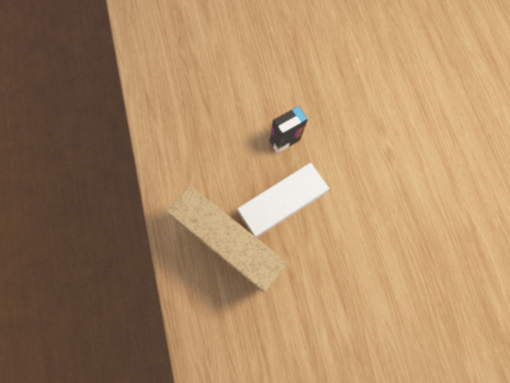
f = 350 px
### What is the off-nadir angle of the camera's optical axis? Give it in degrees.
15 deg

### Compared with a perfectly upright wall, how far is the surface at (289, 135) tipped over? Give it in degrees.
0 deg

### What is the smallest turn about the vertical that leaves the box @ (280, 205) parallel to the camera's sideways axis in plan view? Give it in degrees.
33 deg

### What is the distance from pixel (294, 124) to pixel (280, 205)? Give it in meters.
0.09 m

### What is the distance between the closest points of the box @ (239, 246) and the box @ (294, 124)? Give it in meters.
0.10 m

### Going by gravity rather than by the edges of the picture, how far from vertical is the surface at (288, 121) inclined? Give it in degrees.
90 deg

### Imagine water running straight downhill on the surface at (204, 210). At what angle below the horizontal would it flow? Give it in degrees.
0 deg

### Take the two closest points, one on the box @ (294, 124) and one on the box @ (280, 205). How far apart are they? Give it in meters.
0.03 m

